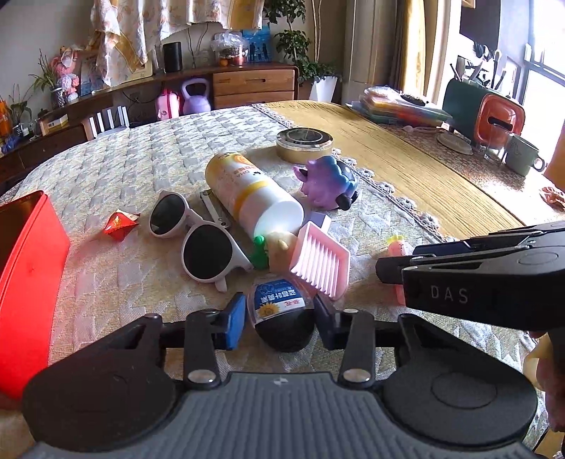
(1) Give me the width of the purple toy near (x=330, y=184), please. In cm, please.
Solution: approx. 5.0 cm
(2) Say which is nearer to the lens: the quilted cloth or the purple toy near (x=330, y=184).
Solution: the quilted cloth
